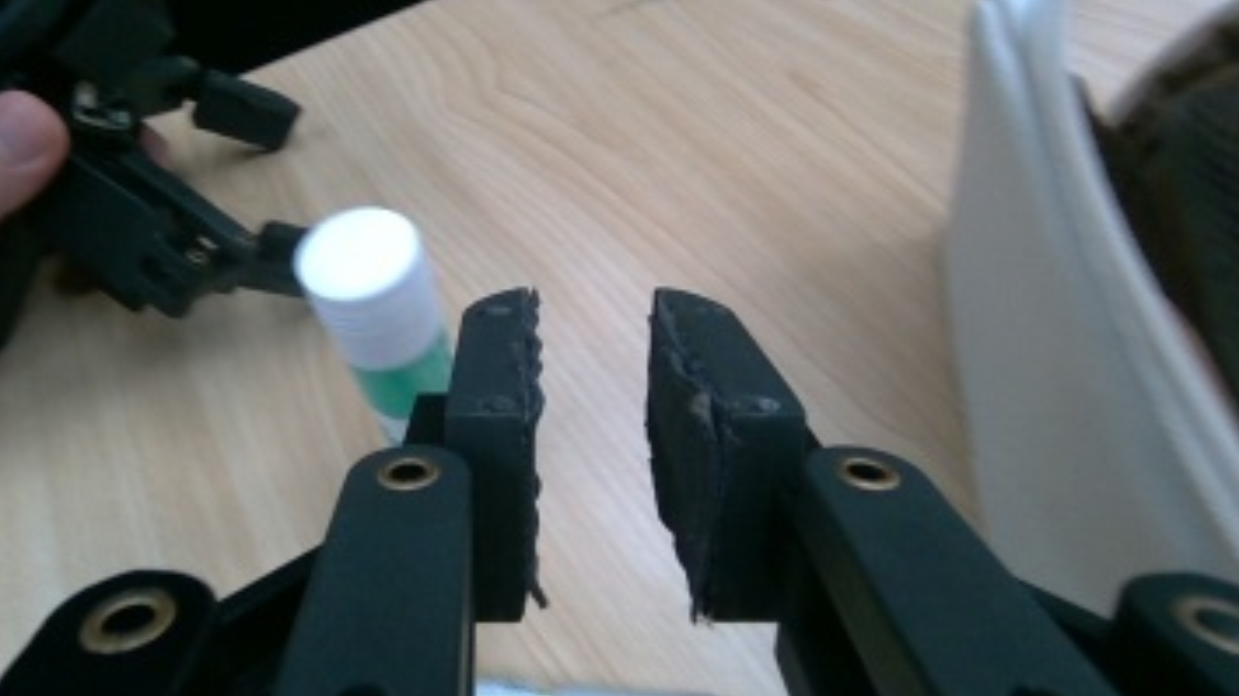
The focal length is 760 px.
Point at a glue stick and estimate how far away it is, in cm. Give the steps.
Location: (369, 299)
Edges: (336, 343), (436, 284)
Span in pixels = √((436 − 336)² + (343 − 284)²) = 116 px
Physical span ≈ 2.4 cm
Distance from the camera = focal length × physical span / span in pixels = 760 × 2.4 / 116 = 15.7 cm
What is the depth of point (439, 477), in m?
0.07
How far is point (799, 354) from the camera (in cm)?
24.0
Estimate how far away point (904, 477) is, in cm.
7.0
